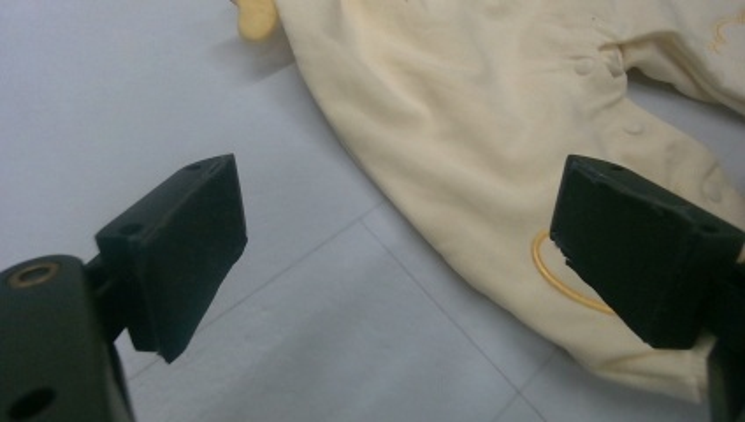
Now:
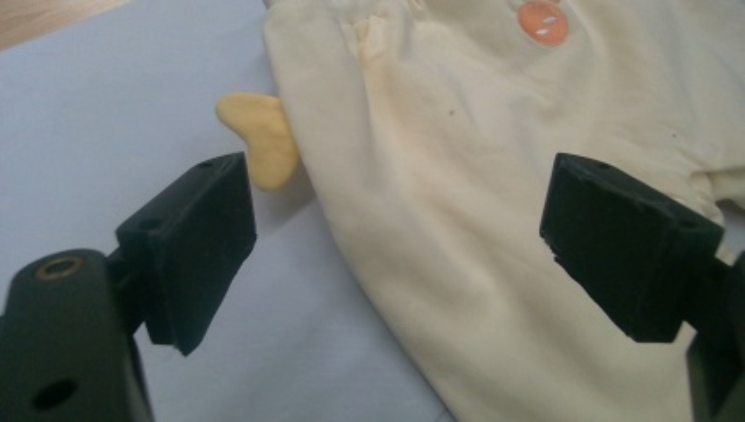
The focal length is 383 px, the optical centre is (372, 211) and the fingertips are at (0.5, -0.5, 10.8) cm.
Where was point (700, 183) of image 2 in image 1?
[610, 51]
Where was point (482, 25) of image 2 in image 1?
out of view
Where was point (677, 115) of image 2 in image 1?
[598, 4]
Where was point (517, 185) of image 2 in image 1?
[454, 48]
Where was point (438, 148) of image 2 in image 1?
[395, 26]
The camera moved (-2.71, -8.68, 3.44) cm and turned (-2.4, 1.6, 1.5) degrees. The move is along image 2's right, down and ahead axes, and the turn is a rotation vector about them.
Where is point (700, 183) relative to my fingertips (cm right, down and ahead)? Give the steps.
Match in image 1: (610, 51)
Lens distortion: small
Corrected for the turn = (610, 51) rotated by (2.4, -1.6, -1.5) degrees = (595, 29)
Disparity in y = 29 − 183 = -154 px
Pixels from centre = 29 − 211 = -182 px
Depth = (focal length × move down − pixels from centre × move ahead) / disparity = (383 × (-8.68) − (-182) × 3.44) / (-154) = (-3324.44 − (-626.08)) / (-154) = -2698.36 / (-154) = 17.5 cm
Right of the camera ≈ 15.2 cm
Down from the camera ≈ -1.3 cm
Offset = (right, down, depth) − fingertips = (15.2, -1.3, 17.5) − (0.5, -0.5, 10.8) = (14.7, -0.8, 6.7) cm
If I closed now, would that point be between the fingertips? no
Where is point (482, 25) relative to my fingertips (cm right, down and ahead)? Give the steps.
Match in image 1: out of view, so can't triangulate
Depth by eye ≈ 22.2 cm
Right of the camera = (x − centre x) × depth / focal length = (482 − 372) × 22.2 / 383 = 6.4 cm
Down from the camera = (y − centre y) × depth / focal length = (25 − 211) × 22.2 / 383 = -10.8 cm
Offset = (right, down, depth) − fingertips = (6.4, -10.8, 22.2) − (0.5, -0.5, 10.8) = (5.9, -10.3, 11.4) cm
If I closed now, would that point be between the fingertips? no
